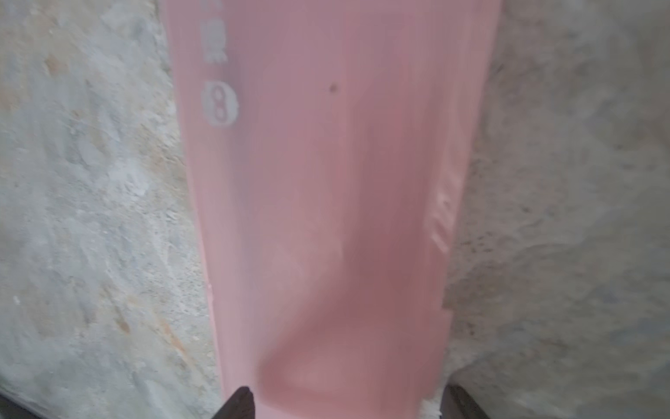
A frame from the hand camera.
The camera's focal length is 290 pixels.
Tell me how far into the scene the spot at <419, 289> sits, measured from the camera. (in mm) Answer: About 82 millimeters from the camera.
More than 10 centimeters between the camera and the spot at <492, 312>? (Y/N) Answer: N
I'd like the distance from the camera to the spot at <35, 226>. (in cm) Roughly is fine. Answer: Approximately 18 centimeters.
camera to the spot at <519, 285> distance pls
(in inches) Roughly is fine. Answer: The depth is 3 inches.
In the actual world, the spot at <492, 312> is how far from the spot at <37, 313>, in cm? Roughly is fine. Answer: Estimated: 31 centimeters.
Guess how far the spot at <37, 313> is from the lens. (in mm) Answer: Somewhere near 227 millimeters.
